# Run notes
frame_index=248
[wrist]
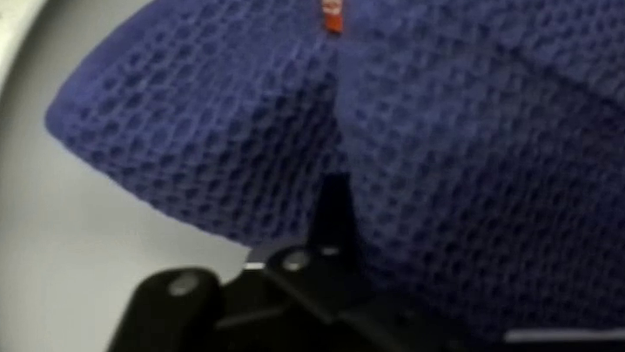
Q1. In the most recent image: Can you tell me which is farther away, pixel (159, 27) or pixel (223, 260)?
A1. pixel (223, 260)

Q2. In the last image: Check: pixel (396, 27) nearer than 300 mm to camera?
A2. yes

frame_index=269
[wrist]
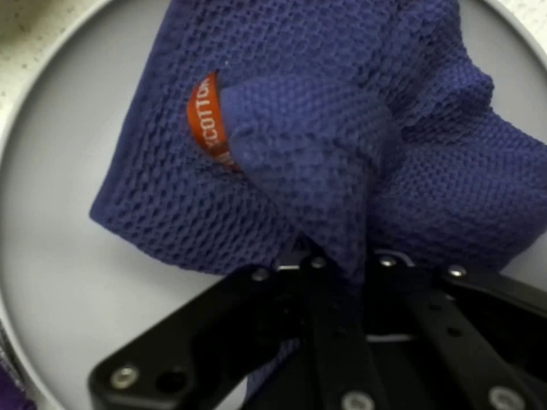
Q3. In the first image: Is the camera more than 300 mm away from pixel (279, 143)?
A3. no

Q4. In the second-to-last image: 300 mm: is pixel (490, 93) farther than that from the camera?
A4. no

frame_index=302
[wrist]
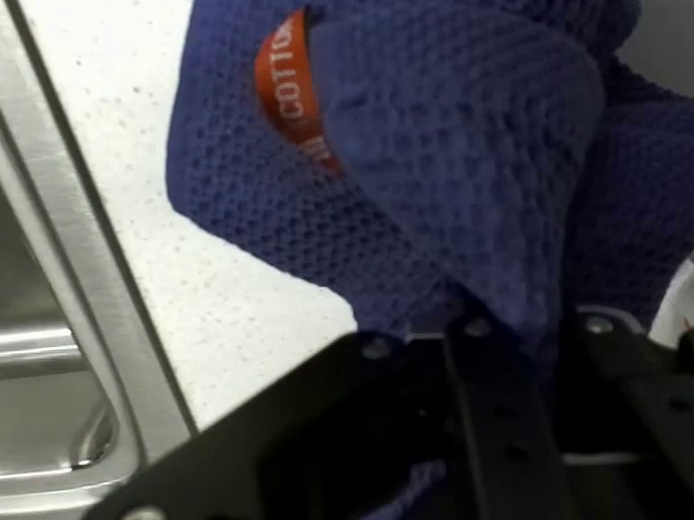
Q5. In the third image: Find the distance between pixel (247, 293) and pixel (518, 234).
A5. roughly 274 mm

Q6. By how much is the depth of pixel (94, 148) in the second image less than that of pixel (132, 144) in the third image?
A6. 167 mm

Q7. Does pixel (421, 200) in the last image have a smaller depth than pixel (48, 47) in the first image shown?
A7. yes

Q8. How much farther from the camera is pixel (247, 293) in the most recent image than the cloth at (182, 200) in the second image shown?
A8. 235 mm

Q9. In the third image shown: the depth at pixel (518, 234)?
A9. roughly 126 mm

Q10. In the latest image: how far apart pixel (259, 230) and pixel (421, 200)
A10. roughly 41 mm

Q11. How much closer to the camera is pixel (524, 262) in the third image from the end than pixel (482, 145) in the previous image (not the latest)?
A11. 27 mm

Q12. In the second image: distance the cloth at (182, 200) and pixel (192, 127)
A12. roughly 27 mm

